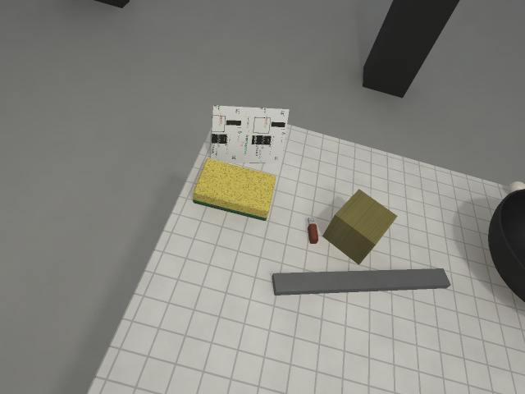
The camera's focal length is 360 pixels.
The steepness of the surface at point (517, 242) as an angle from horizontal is 17°.
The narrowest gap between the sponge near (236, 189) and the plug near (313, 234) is 2.2 in.
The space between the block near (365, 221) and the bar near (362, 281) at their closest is 0.5 in.
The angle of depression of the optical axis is 50°.
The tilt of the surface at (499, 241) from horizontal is 80°.
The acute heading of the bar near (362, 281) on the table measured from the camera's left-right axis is 7°.
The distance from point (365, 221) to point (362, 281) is 2.9 in.
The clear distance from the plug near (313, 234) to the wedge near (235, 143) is 4.3 in.
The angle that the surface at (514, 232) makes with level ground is 37°.
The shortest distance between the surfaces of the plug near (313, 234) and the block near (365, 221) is 0.4 in.
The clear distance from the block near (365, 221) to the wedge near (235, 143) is 4.8 in.
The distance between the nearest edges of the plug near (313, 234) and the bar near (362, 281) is 1.8 in.
